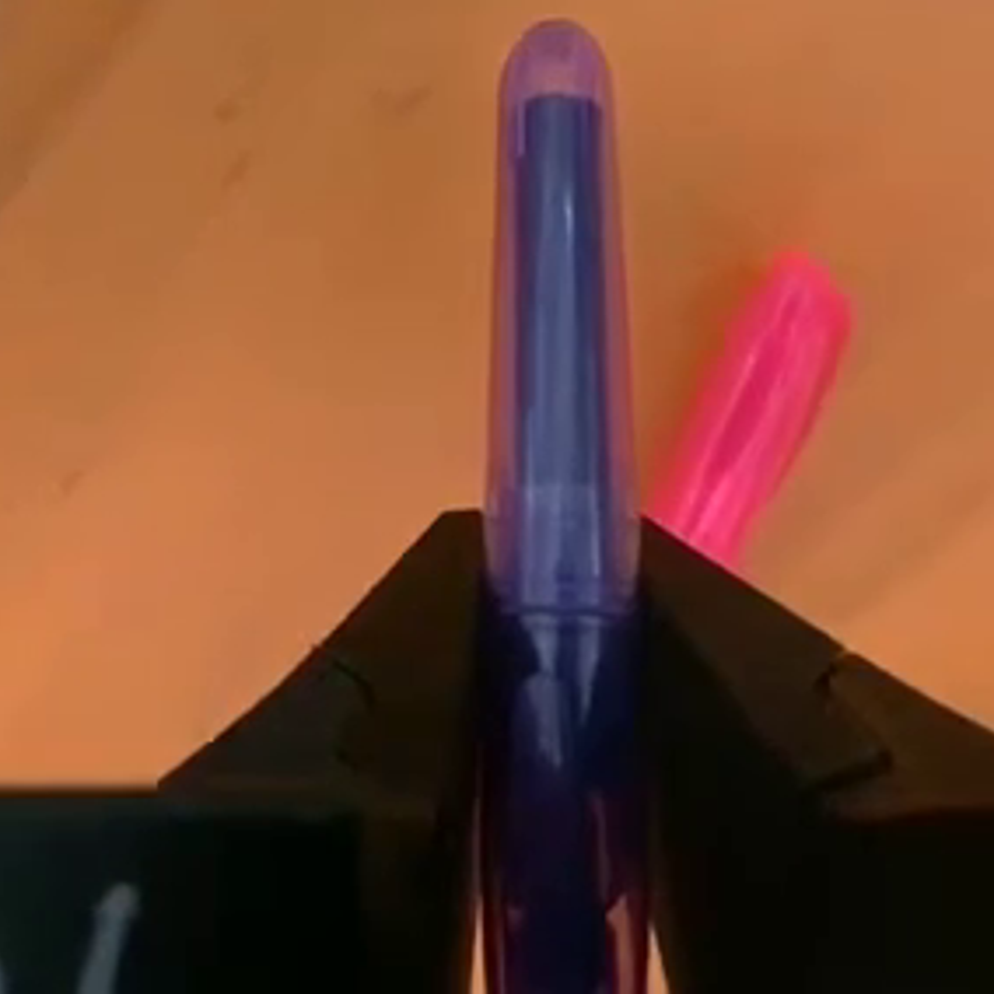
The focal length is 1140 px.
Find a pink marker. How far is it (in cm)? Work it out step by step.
Pixel: (761, 400)
Endpoints: (704, 378), (805, 432)
Apparent size = sqrt((805 - 704)^2 + (432 - 378)^2) = 115 px
Actual size ≈ 1.4 cm
Distance from the camera = focal length * actual size / apparent size = 1140 * 1.4 / 115 = 13.9 cm
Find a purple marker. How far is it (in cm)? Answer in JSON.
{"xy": [565, 803], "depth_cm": 8.1}
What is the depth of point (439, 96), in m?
0.123
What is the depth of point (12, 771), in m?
0.159
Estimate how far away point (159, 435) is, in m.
0.139
